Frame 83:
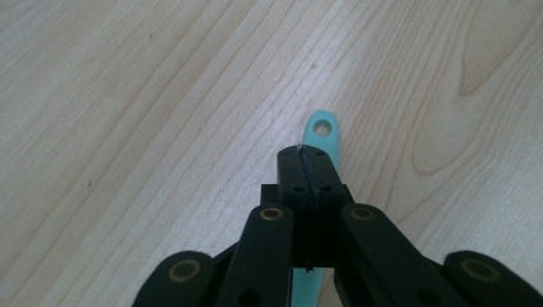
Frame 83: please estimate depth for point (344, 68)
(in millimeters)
133 millimetres

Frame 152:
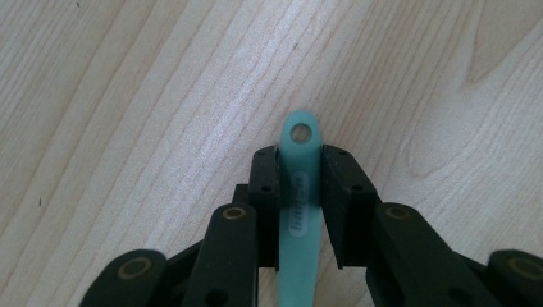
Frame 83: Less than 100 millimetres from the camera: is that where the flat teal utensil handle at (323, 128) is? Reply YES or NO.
NO

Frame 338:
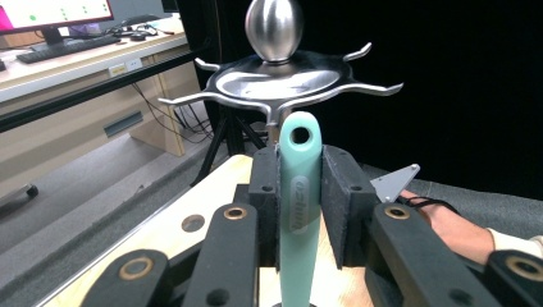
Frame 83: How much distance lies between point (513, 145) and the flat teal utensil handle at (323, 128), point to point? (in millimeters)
82 millimetres

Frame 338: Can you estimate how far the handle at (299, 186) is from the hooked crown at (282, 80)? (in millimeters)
58 millimetres

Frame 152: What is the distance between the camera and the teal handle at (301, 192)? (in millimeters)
93 millimetres

